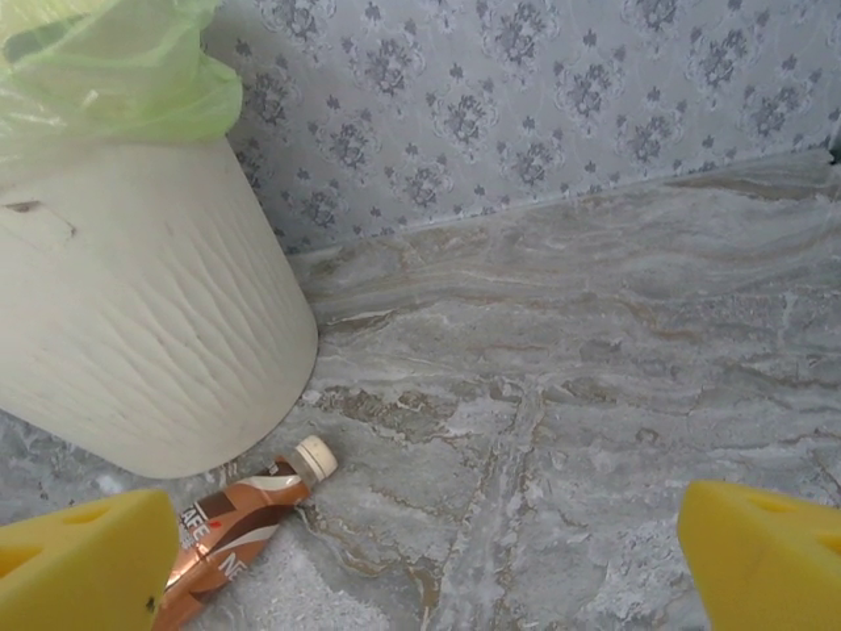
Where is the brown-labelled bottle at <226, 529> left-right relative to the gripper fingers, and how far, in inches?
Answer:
5.0 inches left, more or less.
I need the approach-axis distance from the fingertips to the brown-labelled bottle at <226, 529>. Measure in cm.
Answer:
Still 17.1 centimetres.
